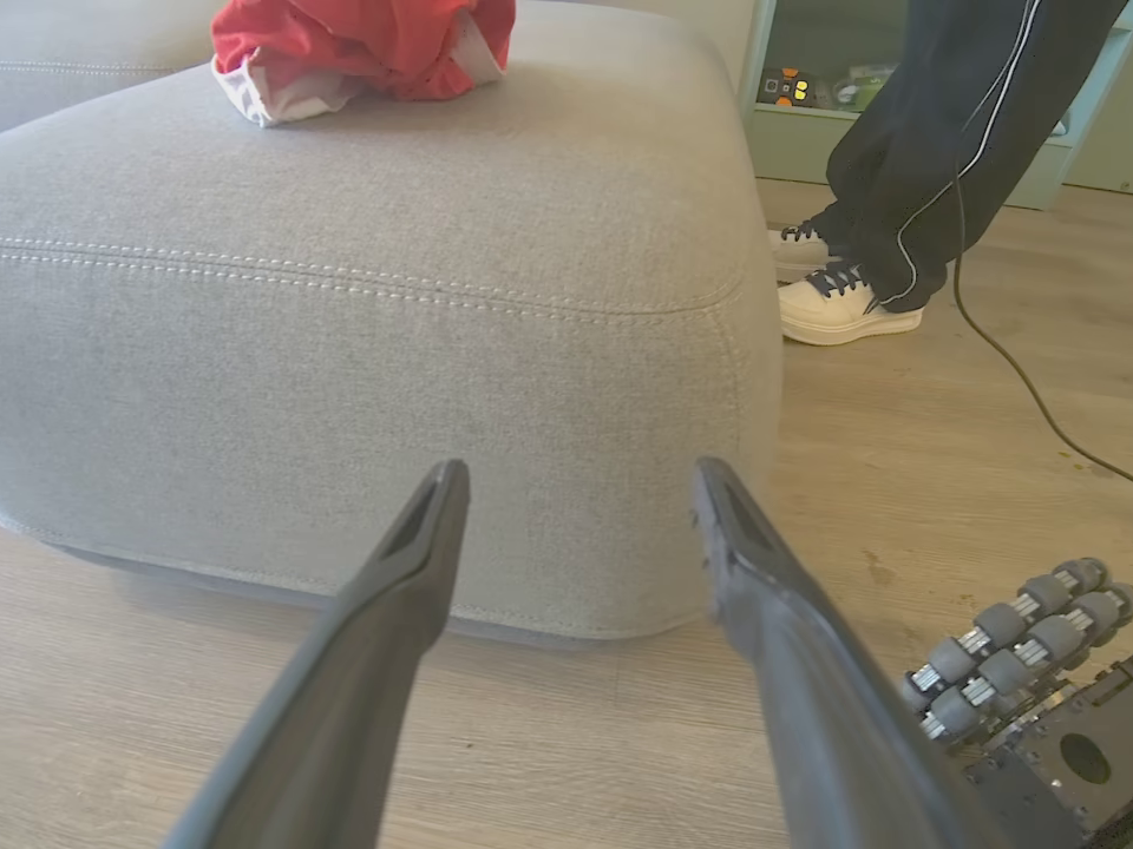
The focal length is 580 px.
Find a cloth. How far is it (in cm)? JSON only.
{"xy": [309, 51], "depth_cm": 30.3}
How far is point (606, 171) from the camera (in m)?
0.325
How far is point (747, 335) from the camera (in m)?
0.295
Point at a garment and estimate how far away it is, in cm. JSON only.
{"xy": [1002, 54], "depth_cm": 63.3}
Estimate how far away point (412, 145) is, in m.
0.323
